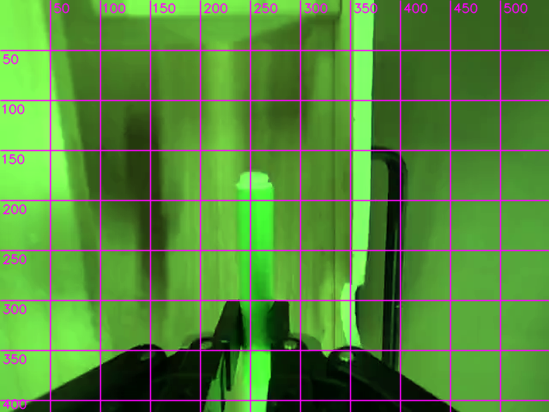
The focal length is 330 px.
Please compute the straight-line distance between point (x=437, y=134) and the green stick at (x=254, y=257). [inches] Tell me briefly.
They're about 10.2 inches apart.

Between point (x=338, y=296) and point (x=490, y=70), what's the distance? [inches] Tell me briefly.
Straight line: 10.0 inches.

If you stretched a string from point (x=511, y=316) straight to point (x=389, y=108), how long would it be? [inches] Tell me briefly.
Roughly 10.5 inches.

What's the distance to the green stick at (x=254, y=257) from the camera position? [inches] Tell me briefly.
The depth is 5.4 inches.

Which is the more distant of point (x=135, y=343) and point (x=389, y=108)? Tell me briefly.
That would be point (x=389, y=108).

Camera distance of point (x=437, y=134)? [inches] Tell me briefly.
I'd estimate 12.4 inches.

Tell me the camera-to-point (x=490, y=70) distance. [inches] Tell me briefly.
I'd say 11.9 inches.

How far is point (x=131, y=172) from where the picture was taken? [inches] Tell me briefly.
Its depth is about 8.4 inches.

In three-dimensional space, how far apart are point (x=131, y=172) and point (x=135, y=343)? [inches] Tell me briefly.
Around 4.9 inches.

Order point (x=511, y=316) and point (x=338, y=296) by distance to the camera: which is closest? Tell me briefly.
Point (x=338, y=296) is closest.

